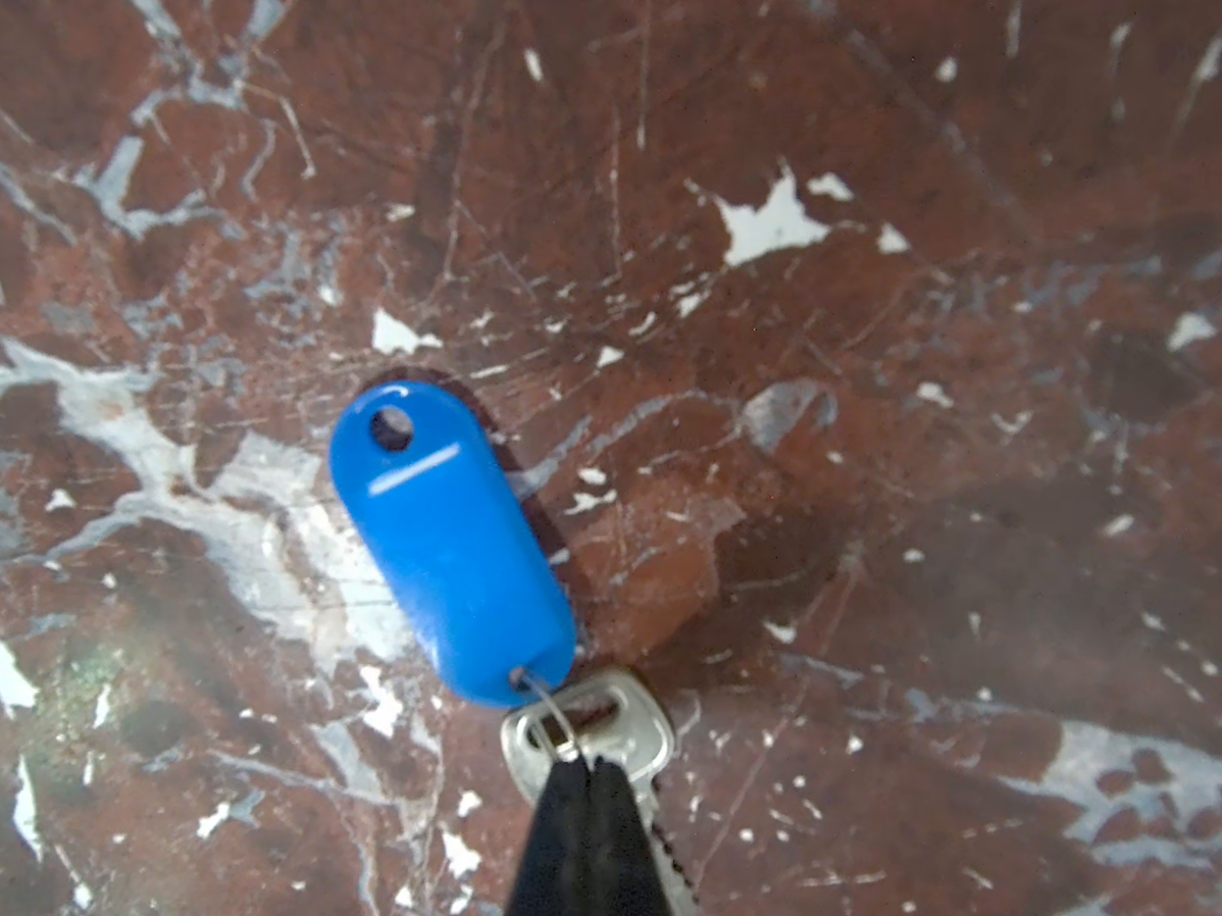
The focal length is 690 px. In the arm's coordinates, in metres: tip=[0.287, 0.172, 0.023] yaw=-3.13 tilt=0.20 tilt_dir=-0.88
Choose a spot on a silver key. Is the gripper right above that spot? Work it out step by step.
Silver key: pixel (619, 722)
Where the gripper would land: (580, 722)
Gap right in the image ≈ 0.006 m
Gap up in the image ≈ 0.001 m
Image right, in the arm's axes = (cos(yaw), sin(yaw)) = (cos(-3.13), sin(-3.13)) = (-1.000, -0.012)
Image up, in the arm's axes = (-sin(yaw), cos(yaw)) = (0.012, -1.000)
Move = gap right × image right + gap up × image up = 0.006 × (-1.000, -0.012) + 0.001 × (0.012, -1.000) = (-0.006, -0.001) m
Goal = tip + move = (0.287, 0.172) + (-0.006, -0.001) = (0.281, 0.171) m
Distance to move = √((-0.006)² + (-0.001)²) = 0.006 m
Lined up (within 0.02 m)? 0.006 < 0.02, so yes
